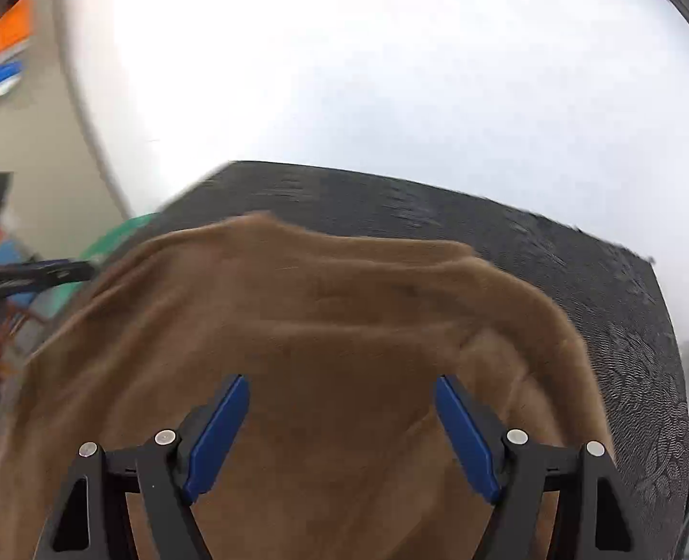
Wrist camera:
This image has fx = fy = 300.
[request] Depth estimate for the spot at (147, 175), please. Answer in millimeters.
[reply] around 754 millimeters
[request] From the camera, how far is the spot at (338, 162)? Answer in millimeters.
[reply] around 504 millimeters
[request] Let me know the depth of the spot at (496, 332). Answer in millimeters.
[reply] around 208 millimeters
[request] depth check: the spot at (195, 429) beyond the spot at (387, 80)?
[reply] no
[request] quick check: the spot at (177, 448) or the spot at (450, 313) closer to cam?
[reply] the spot at (177, 448)
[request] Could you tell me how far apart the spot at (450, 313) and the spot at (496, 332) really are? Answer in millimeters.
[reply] around 40 millimeters
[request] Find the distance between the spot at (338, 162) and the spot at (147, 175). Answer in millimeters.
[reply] around 675 millimeters
